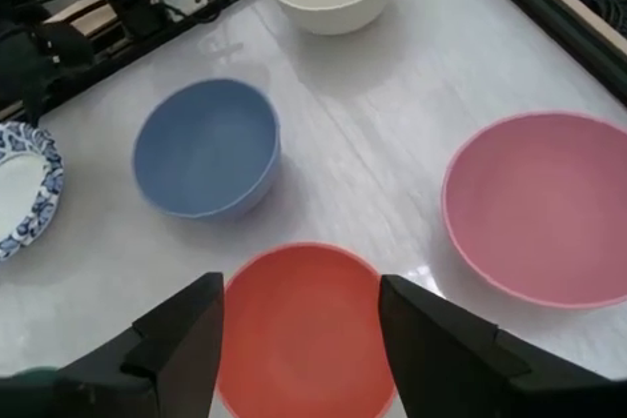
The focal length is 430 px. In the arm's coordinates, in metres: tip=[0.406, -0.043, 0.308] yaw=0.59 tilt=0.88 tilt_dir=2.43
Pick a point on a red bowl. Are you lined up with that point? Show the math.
Red bowl: pixel (301, 337)
Going straight down, the gripper lands at: (377, 388)
Error right in the picture ≈ -0.061 m
Error up in the picture ≈ 0.047 m
Picture right, in the arm's axes = (cos(yaw), sin(yaw)) = (cos(0.59), sin(0.59)) = (0.831, 0.556)
Picture up, in the arm's axes = (-sin(yaw), cos(yaw)) = (-0.556, 0.831)
Move = error right × picture right + error up × picture up = -0.061 × (0.831, 0.556) + 0.047 × (-0.556, 0.831) = (-0.077, 0.005) m
New position = tip + move = (0.406, -0.043) + (-0.077, 0.005) = (0.329, -0.038) m
Length of the move = √((-0.077)² + 0.005²) = 0.077 m
Lined up (within 0.02 m)? 0.077 ≥ 0.02, so no
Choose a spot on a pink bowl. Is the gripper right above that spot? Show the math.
Pink bowl: pixel (561, 204)
Going straight down, the gripper lands at: (377, 388)
Error right in the picture ≈ 0.161 m
Error up in the picture ≈ 0.136 m
Picture right, in the arm's axes = (cos(yaw), sin(yaw)) = (cos(0.59), sin(0.59)) = (0.831, 0.556)
Picture up, in the arm's axes = (-sin(yaw), cos(yaw)) = (-0.556, 0.831)
Move = error right × picture right + error up × picture up = 0.161 × (0.831, 0.556) + 0.136 × (-0.556, 0.831) = (0.058, 0.203) m
New position = tip + move = (0.406, -0.043) + (0.058, 0.203) = (0.464, 0.160) m
Length of the move = √(0.058² + 0.203²) = 0.211 m
Lined up (within 0.02 m)? 0.211 ≥ 0.02, so no
